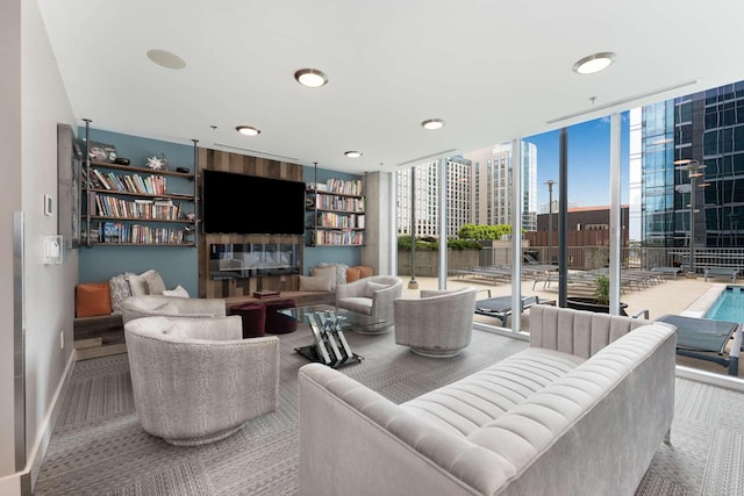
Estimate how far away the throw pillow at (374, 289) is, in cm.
532.0
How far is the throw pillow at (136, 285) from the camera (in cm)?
402.7
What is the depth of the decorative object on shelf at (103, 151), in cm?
420.7
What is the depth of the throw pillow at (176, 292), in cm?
420.3
